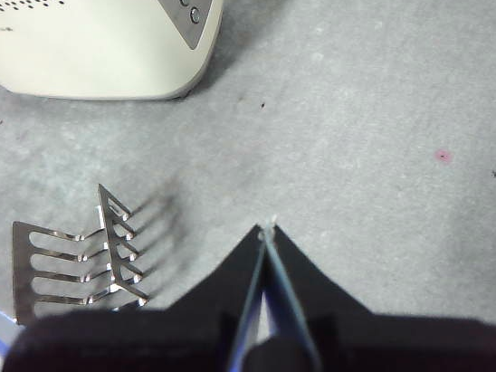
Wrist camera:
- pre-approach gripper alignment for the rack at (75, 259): Left: 175 mm, down: 147 mm.
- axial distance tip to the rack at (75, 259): 191 mm.
